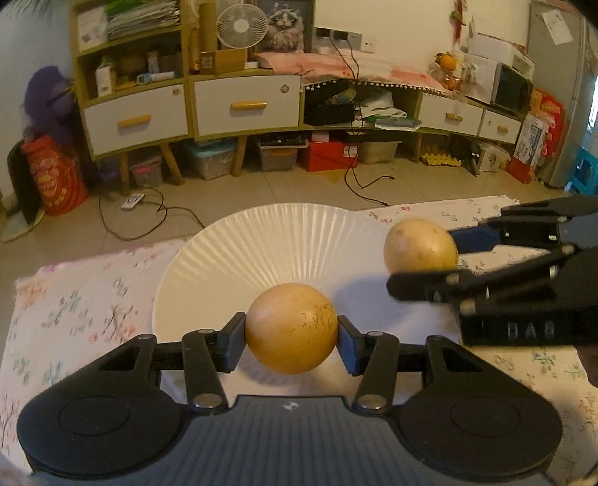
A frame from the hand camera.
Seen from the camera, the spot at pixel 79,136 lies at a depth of 0.769 meters.
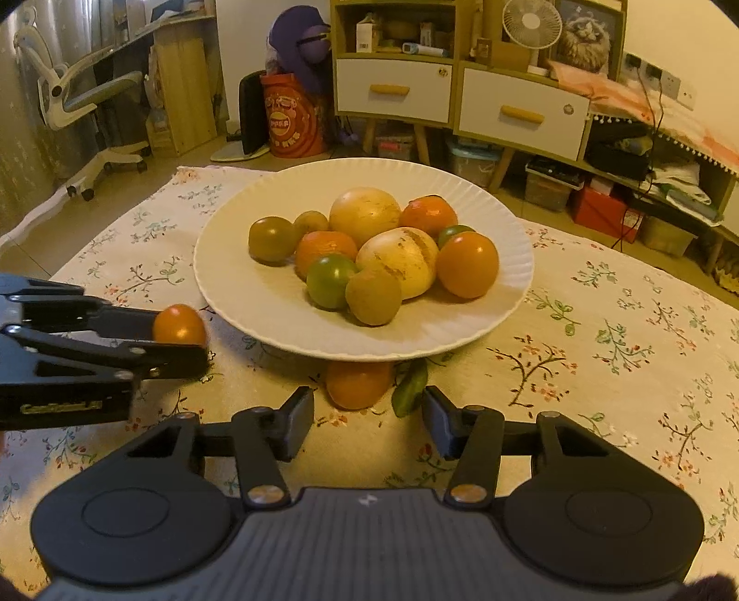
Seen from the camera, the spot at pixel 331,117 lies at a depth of 1.151 meters.
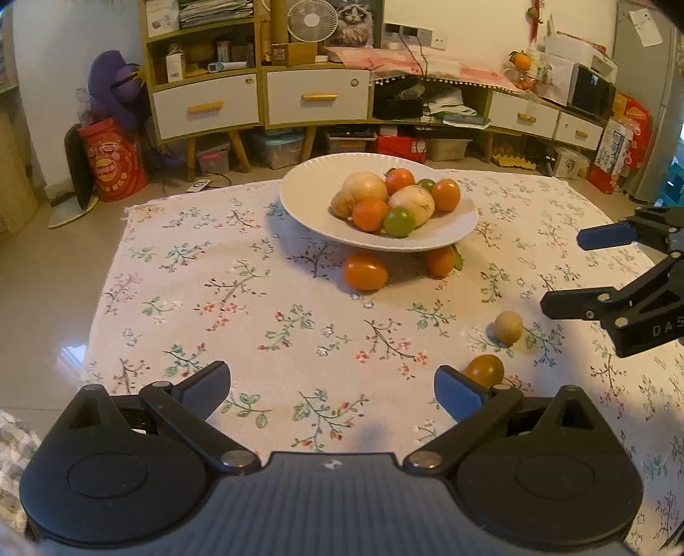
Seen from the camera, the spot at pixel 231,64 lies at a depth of 0.813 meters.
